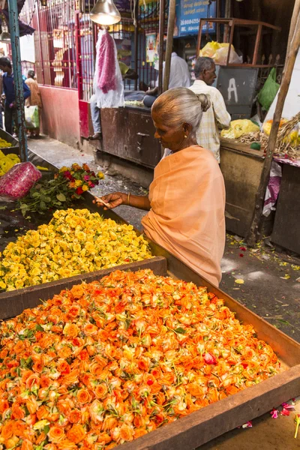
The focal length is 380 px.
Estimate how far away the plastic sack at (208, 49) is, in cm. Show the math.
Edge pixels: (201, 56), (216, 41)
Real size ≈ 34.8 cm
Apparent size = √((216 - 201)² + (56 - 41)²) = 21 px
Distance = focal length × real size / apparent size = 380 × 34.8 / 21 = 629.7 cm
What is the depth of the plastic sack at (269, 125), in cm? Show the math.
Edge pixels: (262, 132), (284, 118)
Real size ≈ 34.8 cm
Apparent size = √((284 - 262)² + (132 - 118)²) = 26 px
Distance = focal length × real size / apparent size = 380 × 34.8 / 26 = 508.6 cm
